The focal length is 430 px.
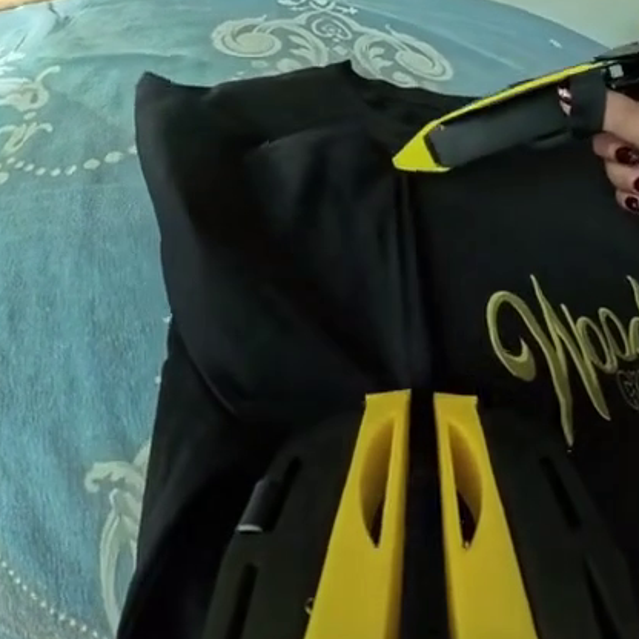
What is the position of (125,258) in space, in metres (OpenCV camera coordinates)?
(-0.130, -0.044, 0.284)

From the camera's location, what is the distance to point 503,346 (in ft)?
0.910

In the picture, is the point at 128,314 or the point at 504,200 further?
the point at 504,200

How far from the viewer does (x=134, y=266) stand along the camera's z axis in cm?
28.1

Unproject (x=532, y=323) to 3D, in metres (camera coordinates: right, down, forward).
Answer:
(0.154, -0.002, 0.292)

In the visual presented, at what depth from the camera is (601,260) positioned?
1.127 ft

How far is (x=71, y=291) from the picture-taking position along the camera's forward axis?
0.876 ft

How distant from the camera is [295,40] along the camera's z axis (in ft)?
1.622

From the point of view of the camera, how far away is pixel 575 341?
288mm

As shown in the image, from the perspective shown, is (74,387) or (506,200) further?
(506,200)

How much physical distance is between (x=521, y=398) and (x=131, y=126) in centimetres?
39.2

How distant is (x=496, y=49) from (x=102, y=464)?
73.7cm

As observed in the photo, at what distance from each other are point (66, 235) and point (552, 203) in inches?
15.93

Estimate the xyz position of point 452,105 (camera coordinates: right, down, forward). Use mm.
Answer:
(134, -246, 449)

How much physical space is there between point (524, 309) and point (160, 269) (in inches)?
10.04

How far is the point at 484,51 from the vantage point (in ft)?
1.897

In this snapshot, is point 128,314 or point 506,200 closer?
point 128,314

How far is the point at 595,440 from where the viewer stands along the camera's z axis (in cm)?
24.7

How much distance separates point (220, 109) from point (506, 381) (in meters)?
0.328

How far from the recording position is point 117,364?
242 mm

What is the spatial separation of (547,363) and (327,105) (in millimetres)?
304
